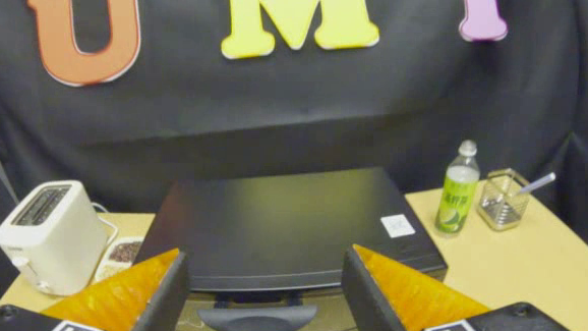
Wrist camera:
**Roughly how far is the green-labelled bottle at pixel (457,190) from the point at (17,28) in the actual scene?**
109.8 cm

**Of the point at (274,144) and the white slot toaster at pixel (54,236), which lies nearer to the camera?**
The white slot toaster at pixel (54,236)

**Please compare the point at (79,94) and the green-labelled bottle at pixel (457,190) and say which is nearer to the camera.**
The green-labelled bottle at pixel (457,190)

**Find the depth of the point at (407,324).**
8.9 cm

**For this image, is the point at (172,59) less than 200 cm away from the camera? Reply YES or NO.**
YES

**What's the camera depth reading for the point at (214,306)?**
27.1 cm

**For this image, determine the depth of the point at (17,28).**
55.1 cm

